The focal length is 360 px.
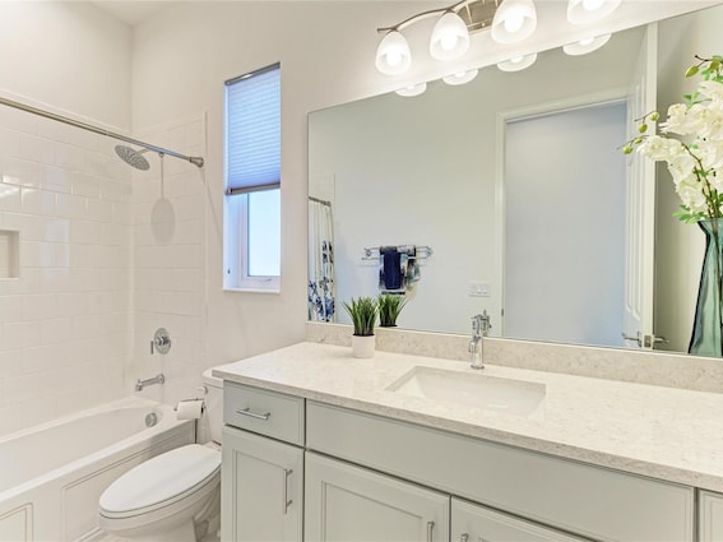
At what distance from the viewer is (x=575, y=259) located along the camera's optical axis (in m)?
1.16

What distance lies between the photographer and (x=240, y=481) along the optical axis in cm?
116

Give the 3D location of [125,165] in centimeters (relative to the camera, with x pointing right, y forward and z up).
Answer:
(-150, 232, 67)

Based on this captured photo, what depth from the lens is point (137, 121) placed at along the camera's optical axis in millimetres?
2328

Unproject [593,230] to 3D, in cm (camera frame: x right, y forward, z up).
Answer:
(73, 113, 13)

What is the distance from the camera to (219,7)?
191 cm

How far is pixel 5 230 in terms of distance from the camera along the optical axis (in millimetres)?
1811

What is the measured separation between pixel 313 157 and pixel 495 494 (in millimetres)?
1404

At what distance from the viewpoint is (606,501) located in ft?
2.21

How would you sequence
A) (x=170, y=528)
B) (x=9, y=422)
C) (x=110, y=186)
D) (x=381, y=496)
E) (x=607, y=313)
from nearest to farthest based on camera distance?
(x=381, y=496) < (x=607, y=313) < (x=170, y=528) < (x=9, y=422) < (x=110, y=186)

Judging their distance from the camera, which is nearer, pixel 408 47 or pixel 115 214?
pixel 408 47

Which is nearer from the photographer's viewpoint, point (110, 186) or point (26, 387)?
point (26, 387)

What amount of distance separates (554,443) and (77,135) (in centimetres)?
266

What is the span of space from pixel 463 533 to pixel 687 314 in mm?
859

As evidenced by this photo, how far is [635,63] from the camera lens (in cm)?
107

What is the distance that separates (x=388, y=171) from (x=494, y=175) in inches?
16.7

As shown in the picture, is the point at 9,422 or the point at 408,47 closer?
the point at 408,47

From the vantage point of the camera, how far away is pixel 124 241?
7.58 ft

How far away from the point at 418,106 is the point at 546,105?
1.50ft

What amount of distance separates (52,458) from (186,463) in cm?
93

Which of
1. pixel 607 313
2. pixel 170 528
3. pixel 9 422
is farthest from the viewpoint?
pixel 9 422

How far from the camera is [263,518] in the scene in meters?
1.11

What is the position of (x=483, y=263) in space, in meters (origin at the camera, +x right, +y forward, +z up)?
(0.44, 1.30, 0.03)
